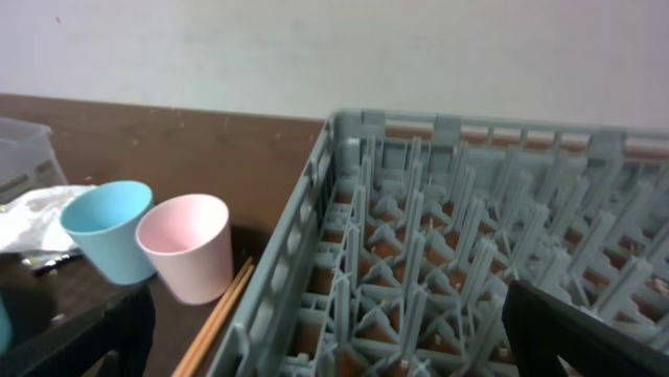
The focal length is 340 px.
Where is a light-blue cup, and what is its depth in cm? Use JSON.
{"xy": [100, 218], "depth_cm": 33.4}
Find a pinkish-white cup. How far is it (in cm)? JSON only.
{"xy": [182, 235], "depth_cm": 32.9}
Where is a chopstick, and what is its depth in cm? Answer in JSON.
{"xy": [193, 356], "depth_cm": 27.9}
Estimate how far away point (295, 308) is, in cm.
29.0
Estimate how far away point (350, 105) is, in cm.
62.3
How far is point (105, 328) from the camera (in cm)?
7.3
